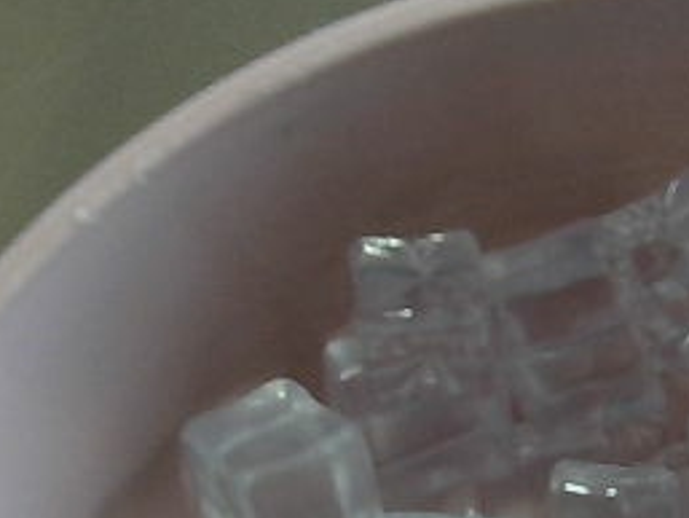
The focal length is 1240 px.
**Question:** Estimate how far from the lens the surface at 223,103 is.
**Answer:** 127 mm or so.

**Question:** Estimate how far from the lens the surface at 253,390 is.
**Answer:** 180 mm or so.

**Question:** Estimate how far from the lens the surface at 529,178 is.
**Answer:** 164 mm or so.

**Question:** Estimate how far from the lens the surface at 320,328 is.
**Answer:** 177 mm or so.

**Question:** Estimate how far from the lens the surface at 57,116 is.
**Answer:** 230 mm or so.

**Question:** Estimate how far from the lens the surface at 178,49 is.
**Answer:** 230 mm or so.

